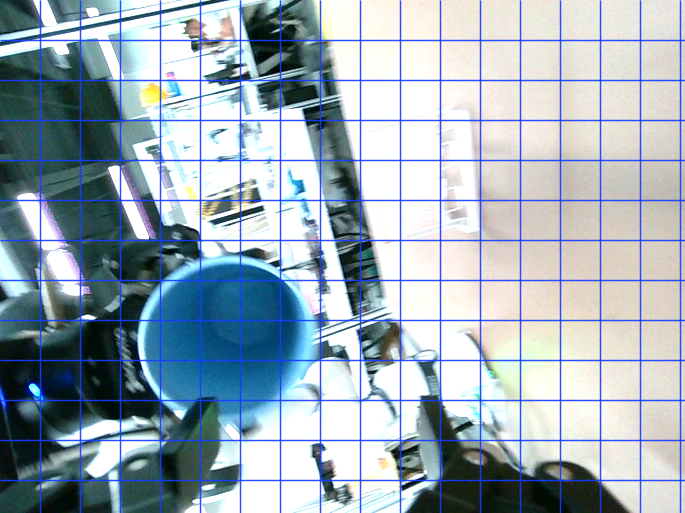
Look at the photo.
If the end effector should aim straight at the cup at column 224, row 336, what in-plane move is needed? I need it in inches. 2.1 in left, 0.5 in up
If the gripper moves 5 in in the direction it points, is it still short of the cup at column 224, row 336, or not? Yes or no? no
